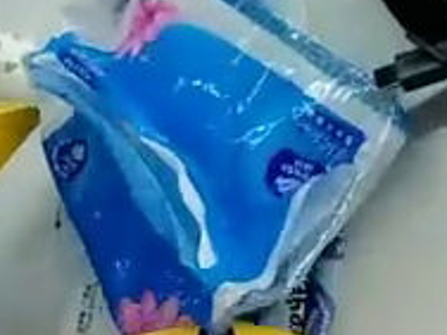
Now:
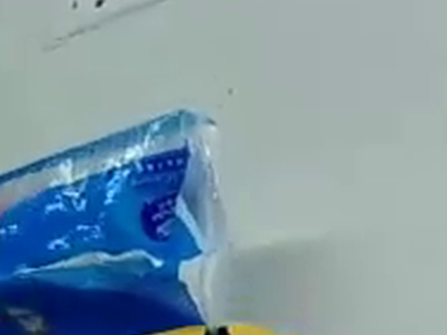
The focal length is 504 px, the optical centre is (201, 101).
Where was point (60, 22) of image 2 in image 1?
out of view
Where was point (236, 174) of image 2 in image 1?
out of view
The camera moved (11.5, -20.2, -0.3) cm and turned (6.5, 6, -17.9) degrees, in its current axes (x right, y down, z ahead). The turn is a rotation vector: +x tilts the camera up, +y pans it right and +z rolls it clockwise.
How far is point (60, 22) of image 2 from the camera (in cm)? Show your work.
Same point in image 1: out of view, so can't triangulate
Estimated depth ≈ 43.1 cm
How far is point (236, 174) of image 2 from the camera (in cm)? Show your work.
Same point in image 1: out of view, so can't triangulate
Estimated depth ≈ 24.5 cm
